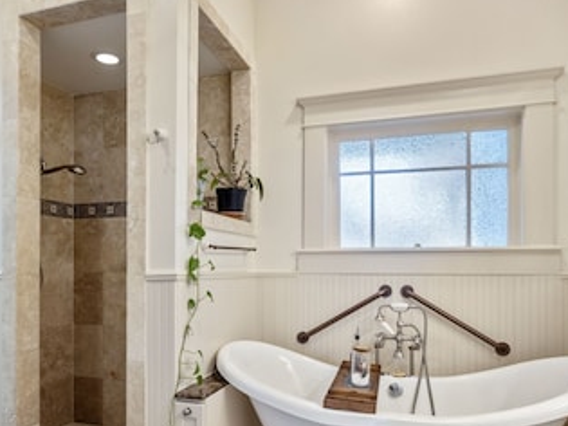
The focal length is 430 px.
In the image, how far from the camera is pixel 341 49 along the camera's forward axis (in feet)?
9.10

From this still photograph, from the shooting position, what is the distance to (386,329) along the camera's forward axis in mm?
2309

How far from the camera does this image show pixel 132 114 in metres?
2.05

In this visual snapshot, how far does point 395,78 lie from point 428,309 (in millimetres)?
1335

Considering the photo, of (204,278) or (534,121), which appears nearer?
(204,278)

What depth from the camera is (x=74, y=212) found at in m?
3.40

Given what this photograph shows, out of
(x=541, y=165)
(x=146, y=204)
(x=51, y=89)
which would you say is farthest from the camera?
(x=51, y=89)

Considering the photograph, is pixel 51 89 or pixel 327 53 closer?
pixel 327 53

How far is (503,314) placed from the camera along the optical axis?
232 centimetres

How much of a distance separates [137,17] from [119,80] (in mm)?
1298

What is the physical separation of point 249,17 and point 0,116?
1550mm

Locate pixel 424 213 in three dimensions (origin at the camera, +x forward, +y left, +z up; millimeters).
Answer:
(2617, -829, -28)

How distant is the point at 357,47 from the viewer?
275cm

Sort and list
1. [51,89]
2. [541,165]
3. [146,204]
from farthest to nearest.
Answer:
[51,89], [541,165], [146,204]

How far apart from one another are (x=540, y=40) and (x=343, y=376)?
81.1 inches

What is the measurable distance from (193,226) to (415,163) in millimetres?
1438

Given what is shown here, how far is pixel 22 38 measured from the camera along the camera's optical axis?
2.33 metres

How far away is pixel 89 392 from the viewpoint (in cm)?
310

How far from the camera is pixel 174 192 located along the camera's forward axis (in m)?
1.94

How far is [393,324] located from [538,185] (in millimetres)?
1066

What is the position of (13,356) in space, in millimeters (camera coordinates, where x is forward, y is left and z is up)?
(2069, 1359, -727)

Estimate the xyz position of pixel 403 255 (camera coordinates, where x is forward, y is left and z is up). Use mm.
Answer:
(2511, -682, -263)

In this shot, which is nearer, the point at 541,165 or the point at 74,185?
the point at 541,165
